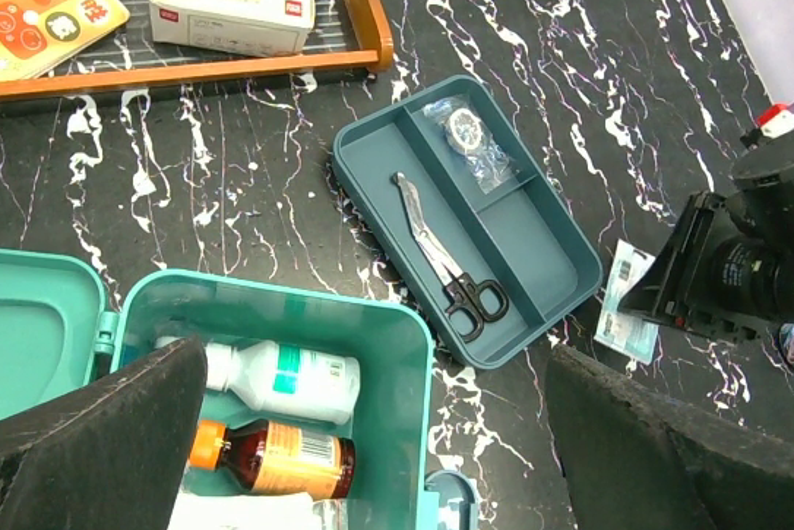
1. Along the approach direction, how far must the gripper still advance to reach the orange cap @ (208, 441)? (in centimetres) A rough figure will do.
Approx. 7 cm.
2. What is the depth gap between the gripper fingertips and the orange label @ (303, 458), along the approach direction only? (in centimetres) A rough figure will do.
The orange label @ (303, 458) is 6 cm ahead.
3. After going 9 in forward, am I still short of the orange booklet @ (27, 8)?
yes
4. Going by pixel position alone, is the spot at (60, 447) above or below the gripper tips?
In the image, the spot at (60, 447) is below the gripper tips.
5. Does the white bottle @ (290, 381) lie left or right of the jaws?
Left.
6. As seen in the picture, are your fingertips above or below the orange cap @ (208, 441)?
The fingertips appear above the orange cap @ (208, 441) in the picture.
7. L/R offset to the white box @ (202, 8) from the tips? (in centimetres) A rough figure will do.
Probably 12 cm to the left.
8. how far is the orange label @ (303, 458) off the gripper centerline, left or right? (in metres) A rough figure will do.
0.04 m to the left or so.
